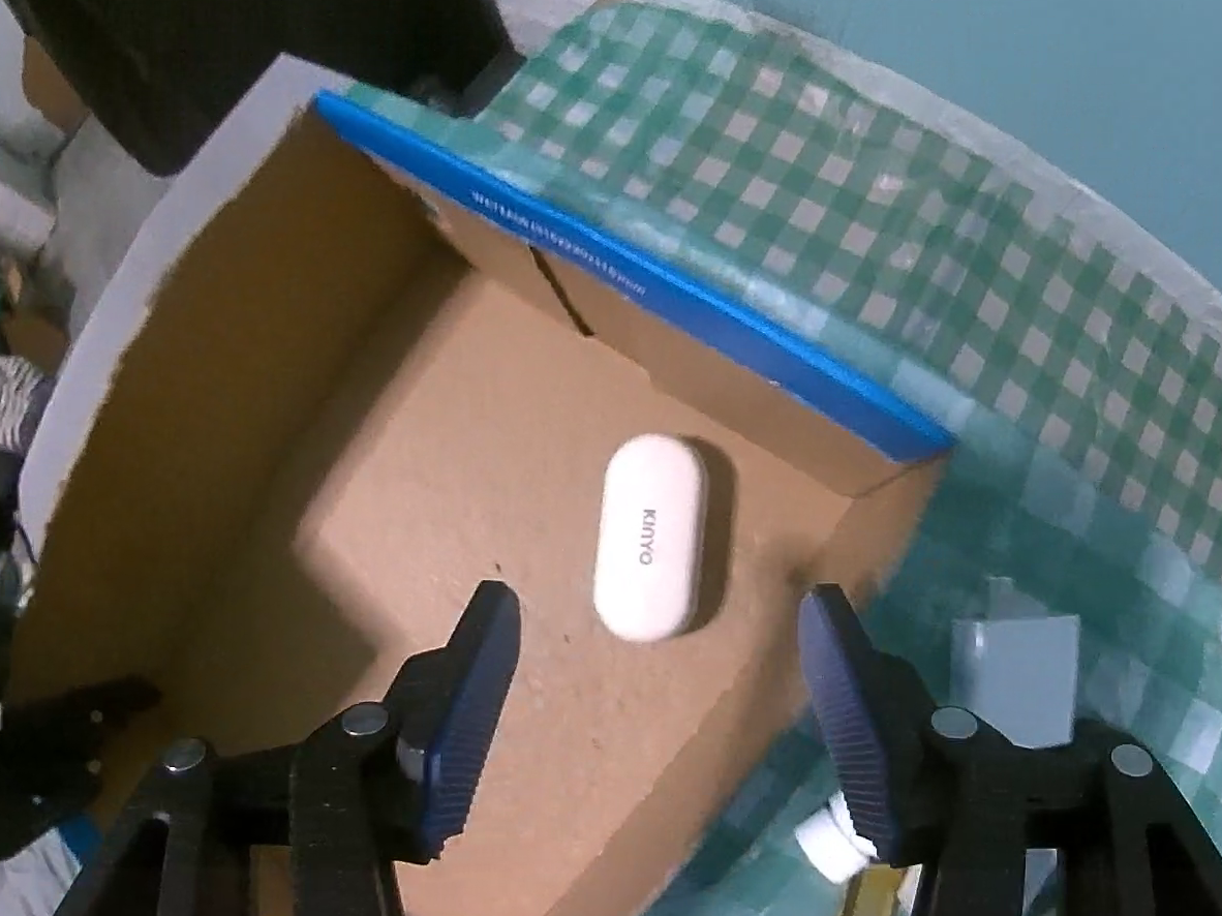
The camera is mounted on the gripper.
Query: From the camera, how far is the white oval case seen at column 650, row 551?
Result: 20.9cm from the camera.
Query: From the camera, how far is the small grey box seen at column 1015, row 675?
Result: 18.8cm from the camera.
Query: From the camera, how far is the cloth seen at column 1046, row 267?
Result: 56.2cm from the camera.
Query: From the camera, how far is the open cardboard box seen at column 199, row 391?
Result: 19.5cm from the camera.
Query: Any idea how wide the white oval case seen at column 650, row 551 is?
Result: Close to 3.6cm.
